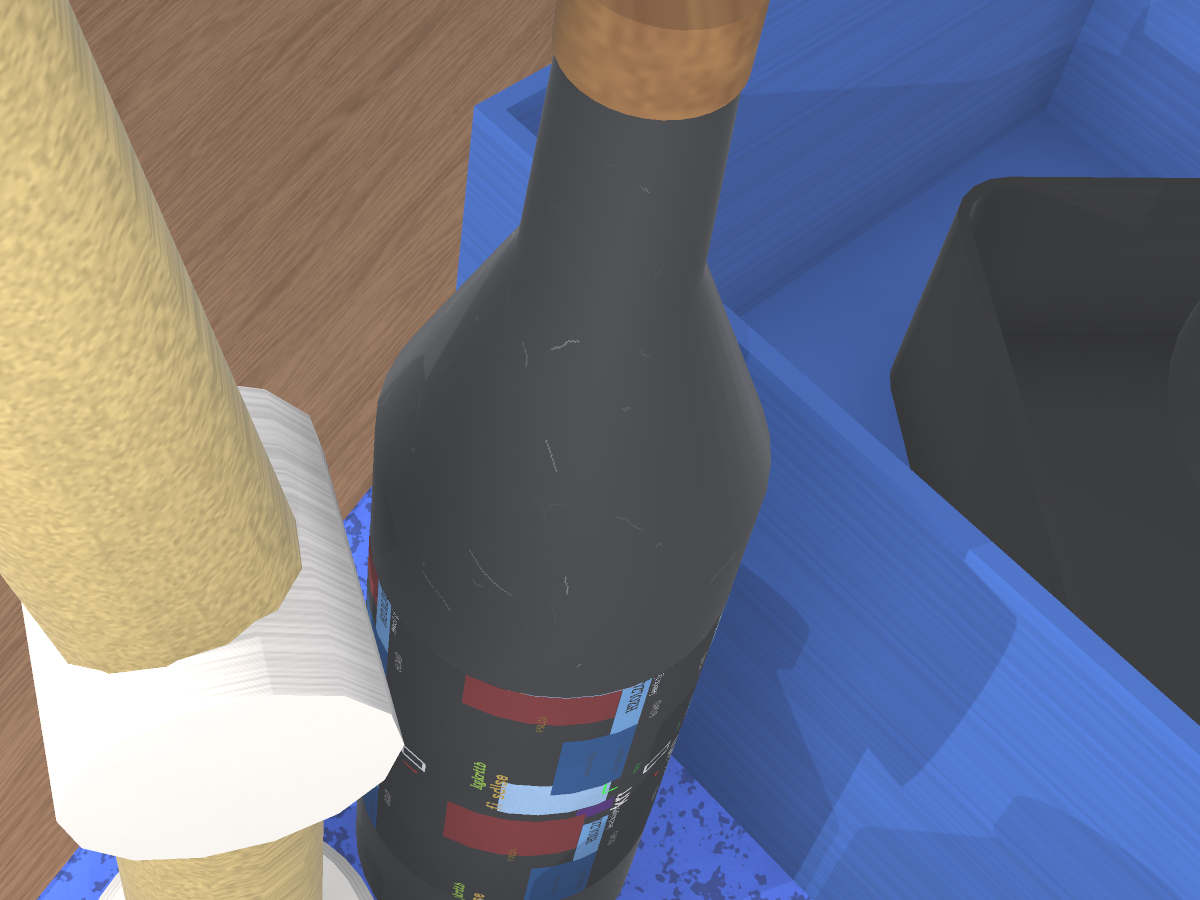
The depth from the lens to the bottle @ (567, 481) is 315 millimetres.
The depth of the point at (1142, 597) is 565 millimetres.
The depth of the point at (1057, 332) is 618 millimetres.
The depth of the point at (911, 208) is 653 millimetres.
